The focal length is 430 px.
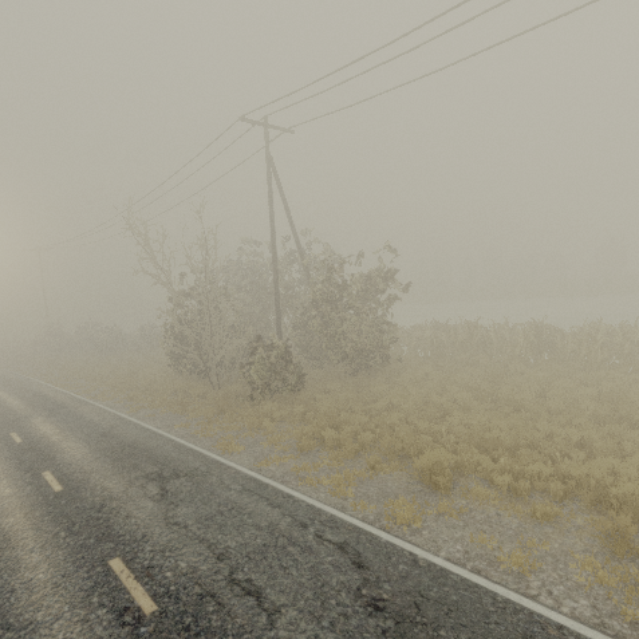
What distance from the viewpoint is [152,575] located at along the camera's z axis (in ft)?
21.7

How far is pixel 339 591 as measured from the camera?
19.8 feet

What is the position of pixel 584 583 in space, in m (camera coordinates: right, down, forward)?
(3.70, 3.72, 6.19)

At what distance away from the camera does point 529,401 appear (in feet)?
45.6

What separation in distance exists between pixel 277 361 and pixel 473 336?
9889mm

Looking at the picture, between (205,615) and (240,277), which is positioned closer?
(205,615)

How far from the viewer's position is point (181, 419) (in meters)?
15.9

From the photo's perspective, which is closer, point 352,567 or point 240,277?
point 352,567

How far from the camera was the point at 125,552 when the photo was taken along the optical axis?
7272 millimetres

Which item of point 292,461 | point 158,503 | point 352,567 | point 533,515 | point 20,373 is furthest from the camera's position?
point 20,373

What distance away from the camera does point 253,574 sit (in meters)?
6.49

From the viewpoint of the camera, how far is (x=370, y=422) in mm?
13215

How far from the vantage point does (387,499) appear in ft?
29.2

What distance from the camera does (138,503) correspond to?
9074mm

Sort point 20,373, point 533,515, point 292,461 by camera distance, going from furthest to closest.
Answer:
point 20,373 → point 292,461 → point 533,515

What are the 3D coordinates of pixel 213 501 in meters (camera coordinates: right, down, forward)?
(-2.29, 3.92, 8.93)

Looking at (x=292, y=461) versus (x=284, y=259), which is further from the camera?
(x=284, y=259)

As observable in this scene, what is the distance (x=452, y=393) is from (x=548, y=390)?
3.00 metres

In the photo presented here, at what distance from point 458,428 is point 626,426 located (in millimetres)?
3957

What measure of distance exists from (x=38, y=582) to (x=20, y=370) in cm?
3447

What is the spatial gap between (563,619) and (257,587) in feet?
13.1
